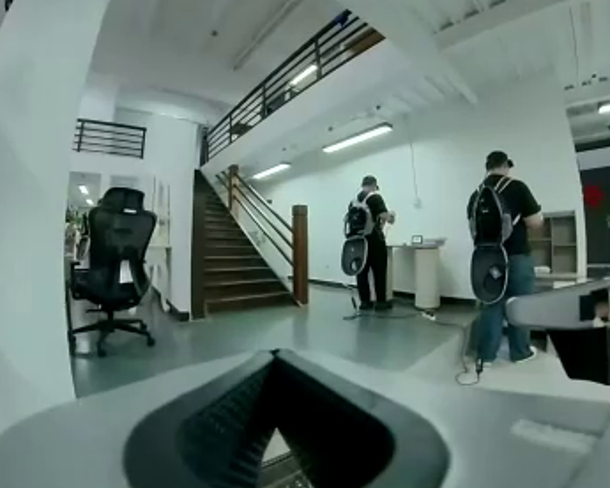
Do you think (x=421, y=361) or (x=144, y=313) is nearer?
(x=421, y=361)

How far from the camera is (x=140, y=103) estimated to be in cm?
524.7

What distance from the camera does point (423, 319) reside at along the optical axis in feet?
8.555

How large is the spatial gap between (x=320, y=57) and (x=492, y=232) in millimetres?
2923

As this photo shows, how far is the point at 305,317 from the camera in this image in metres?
2.713

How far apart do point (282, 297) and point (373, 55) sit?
2887mm

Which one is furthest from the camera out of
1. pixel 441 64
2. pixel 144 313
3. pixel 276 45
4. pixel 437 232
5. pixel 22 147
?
pixel 276 45

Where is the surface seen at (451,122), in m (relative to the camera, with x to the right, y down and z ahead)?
(1.869, -1.458, 3.009)

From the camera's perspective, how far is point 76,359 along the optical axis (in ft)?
4.157

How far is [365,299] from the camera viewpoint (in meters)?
3.226

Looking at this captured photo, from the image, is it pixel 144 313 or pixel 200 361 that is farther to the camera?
pixel 144 313

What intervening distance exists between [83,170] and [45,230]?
5694 millimetres

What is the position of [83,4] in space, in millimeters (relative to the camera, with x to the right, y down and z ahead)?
(-552, -623, 386)

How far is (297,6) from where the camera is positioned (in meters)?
4.287

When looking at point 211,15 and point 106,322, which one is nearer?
point 106,322

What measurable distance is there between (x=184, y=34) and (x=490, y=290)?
702.6 cm

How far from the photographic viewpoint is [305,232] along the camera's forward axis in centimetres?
332.5

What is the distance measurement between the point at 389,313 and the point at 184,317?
2098mm

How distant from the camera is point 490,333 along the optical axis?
2.107 m

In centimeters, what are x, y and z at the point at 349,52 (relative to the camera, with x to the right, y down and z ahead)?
(61.6, -233.7, 284.8)

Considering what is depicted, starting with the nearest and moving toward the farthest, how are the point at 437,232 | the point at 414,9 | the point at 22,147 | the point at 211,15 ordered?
the point at 22,147, the point at 414,9, the point at 437,232, the point at 211,15

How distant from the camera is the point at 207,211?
4.434 meters

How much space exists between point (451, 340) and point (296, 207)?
218.3 cm
